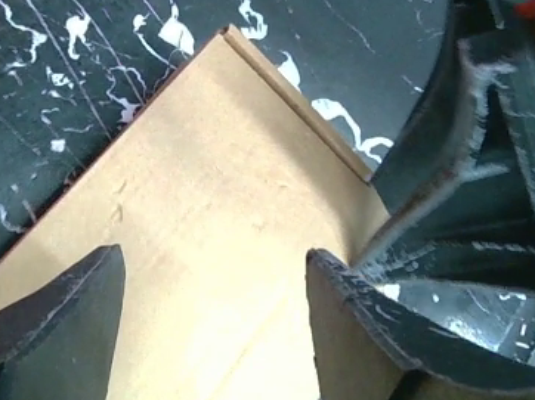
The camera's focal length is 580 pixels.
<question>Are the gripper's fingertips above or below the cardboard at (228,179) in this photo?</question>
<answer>Below.</answer>
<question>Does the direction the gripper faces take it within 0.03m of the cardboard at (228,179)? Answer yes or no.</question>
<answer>No.</answer>
